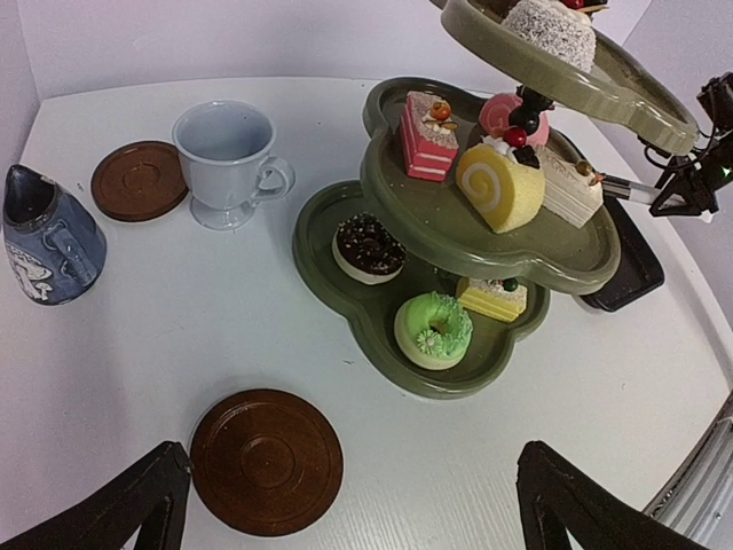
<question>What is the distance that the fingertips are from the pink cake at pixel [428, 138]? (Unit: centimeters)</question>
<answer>about 20.4 centimeters</answer>
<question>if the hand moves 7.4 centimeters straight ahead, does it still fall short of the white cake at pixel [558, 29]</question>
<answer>yes</answer>
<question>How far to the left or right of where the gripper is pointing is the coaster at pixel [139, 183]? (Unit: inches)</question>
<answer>left by 8.7 inches</answer>
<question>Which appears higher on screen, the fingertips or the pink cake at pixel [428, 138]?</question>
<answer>the pink cake at pixel [428, 138]</answer>
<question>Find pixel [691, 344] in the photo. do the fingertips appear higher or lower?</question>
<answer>lower</answer>
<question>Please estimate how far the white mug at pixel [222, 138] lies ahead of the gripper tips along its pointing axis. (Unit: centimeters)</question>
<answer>about 28.5 centimeters</answer>
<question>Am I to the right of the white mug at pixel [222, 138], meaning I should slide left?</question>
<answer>yes</answer>
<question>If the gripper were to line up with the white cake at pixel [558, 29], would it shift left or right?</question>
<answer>right</answer>
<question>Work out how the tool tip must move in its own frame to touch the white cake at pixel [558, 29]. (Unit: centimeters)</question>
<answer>right by 9.8 centimeters, up by 13.0 centimeters, forward by 12.0 centimeters</answer>
